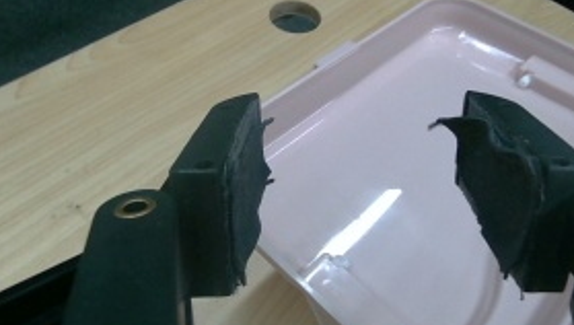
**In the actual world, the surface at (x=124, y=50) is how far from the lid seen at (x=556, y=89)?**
I'd say 332 mm.

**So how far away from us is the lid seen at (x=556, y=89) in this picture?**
Close to 250 mm.

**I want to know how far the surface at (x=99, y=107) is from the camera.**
The surface at (x=99, y=107) sits about 351 mm away.

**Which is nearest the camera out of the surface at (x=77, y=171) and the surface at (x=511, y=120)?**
It looks like the surface at (x=511, y=120) is nearer.

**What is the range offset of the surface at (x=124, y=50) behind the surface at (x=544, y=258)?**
About 309 mm.

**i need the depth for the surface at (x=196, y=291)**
Estimated at 87 mm.

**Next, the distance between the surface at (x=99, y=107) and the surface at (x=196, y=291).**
Estimated: 299 mm.

